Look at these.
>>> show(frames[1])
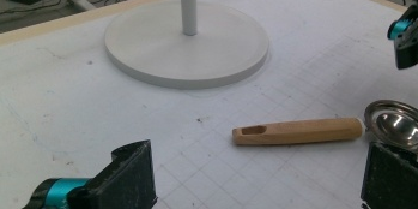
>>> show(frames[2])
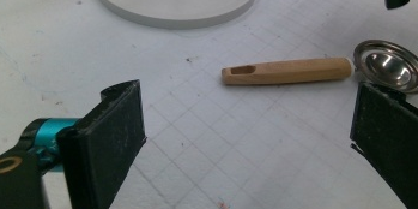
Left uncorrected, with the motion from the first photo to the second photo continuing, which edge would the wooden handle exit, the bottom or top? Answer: Top.
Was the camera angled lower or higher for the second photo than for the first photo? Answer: Lower.
